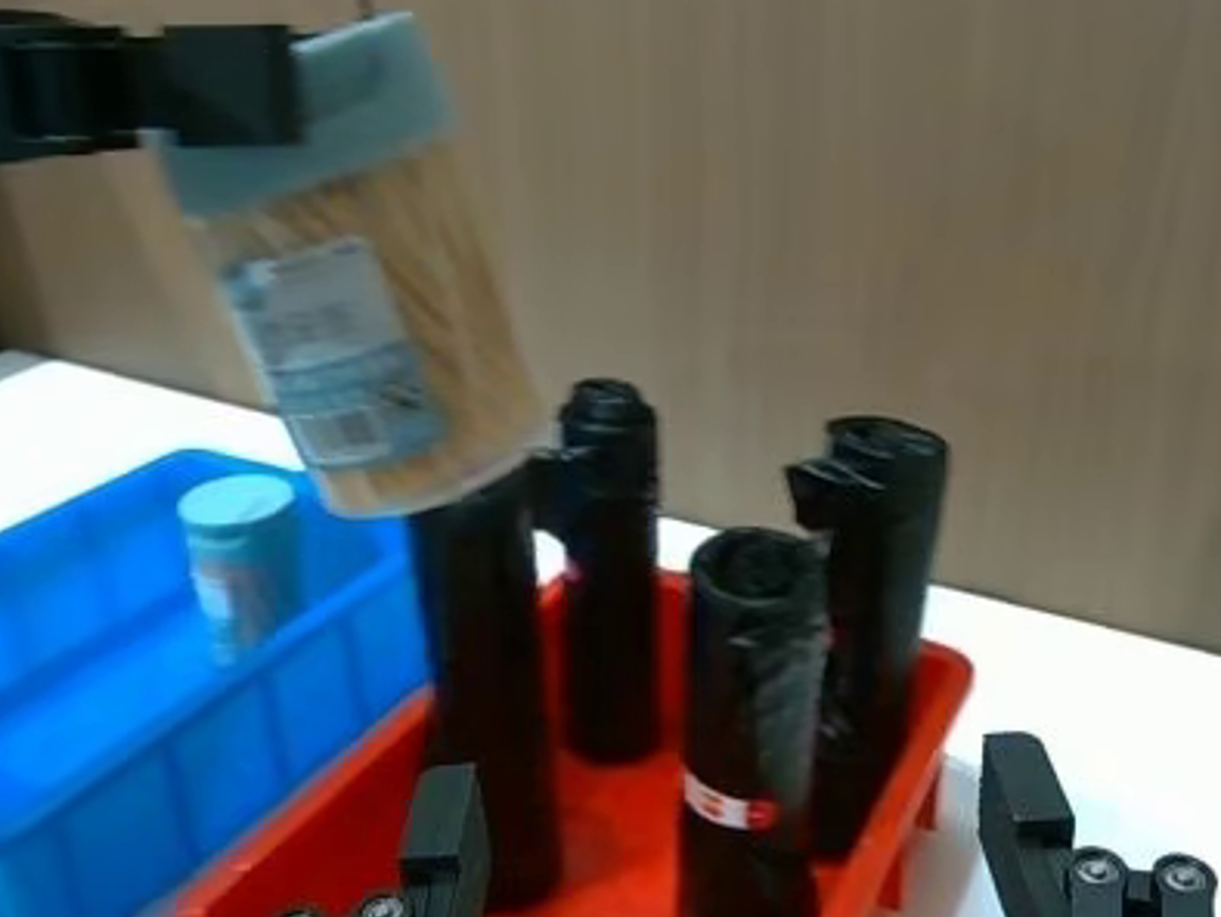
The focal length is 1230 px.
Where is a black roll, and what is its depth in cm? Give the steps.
Position in the image: (754, 580)
Edge pixels: (685, 776), (808, 781)
Apparent size = √((808 − 685)² + (781 − 776)²) = 123 px
Physical size ≈ 3.6 cm
Distance = focal length × physical size / apparent size = 1230 × 3.6 / 123 = 36.0 cm
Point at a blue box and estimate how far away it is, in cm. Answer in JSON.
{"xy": [10, 741], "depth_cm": 51.7}
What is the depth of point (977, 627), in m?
0.623
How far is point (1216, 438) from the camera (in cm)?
56.8
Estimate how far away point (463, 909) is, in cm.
14.4
